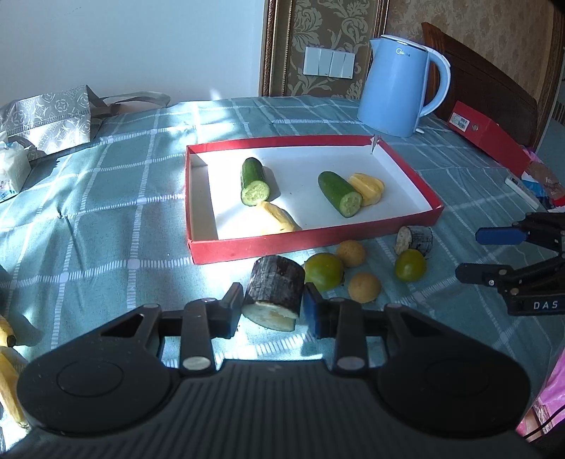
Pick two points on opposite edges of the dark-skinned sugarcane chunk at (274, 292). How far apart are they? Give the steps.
Actual span ≈ 4.2 cm
Edges: (267, 328), (282, 257)
Span in the image = √((282 - 267)² + (328 - 257)²) = 73 px
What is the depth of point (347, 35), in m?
0.628
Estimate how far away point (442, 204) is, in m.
0.297
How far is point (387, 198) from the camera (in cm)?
34.8
